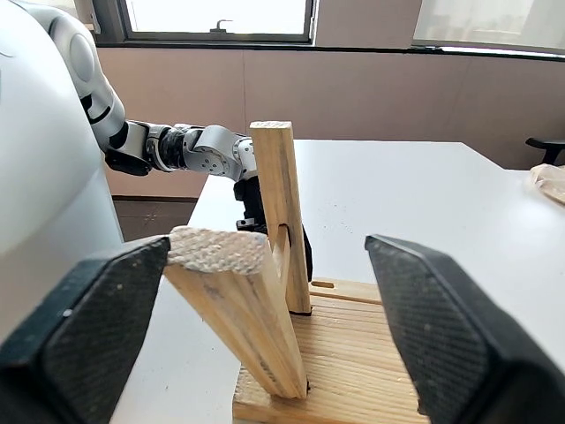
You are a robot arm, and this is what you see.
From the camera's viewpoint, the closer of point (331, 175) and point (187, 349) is point (187, 349).
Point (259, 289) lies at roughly 4.4 inches from the camera.
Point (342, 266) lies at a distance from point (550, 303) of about 10.7 inches.
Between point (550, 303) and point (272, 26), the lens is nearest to point (550, 303).
